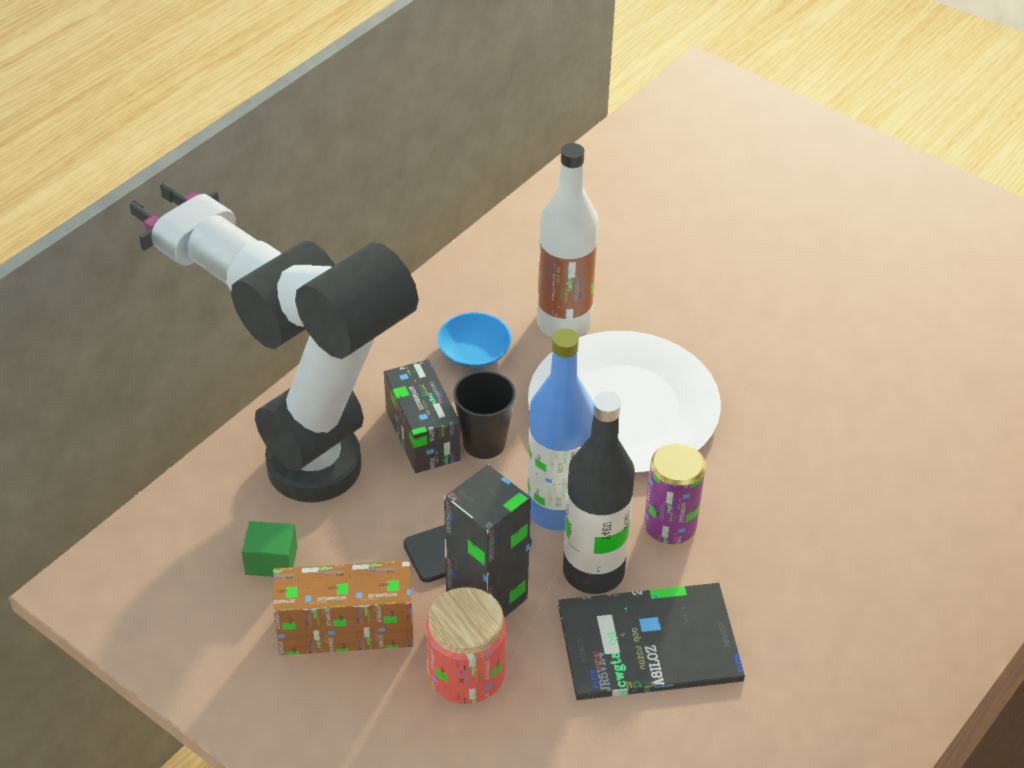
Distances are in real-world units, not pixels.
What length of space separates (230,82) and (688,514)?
2.47 meters

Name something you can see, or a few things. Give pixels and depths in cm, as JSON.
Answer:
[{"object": "bottle", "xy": [599, 504], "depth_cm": 197.2}, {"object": "cup", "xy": [484, 412], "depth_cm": 225.6}]

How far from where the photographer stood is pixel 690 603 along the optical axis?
207.3 cm

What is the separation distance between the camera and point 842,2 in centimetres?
449.8

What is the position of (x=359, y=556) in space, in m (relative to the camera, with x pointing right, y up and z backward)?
(-0.186, -0.211, -2.129)

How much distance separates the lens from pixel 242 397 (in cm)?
259.6

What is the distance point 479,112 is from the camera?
2.75m

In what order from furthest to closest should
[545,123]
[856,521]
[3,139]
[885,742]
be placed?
[3,139], [545,123], [856,521], [885,742]

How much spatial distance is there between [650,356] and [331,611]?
2.040ft

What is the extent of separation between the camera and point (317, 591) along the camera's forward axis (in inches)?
78.11

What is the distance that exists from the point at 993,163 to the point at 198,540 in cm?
254.0

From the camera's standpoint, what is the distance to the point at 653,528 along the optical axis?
213.6 centimetres

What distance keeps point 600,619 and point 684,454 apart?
0.22m

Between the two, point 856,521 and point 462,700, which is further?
point 856,521

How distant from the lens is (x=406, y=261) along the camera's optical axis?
9.155 ft

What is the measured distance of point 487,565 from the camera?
1.96m

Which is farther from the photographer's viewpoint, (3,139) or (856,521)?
(3,139)

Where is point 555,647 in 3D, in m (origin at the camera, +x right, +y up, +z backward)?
(0.051, -0.309, -2.041)
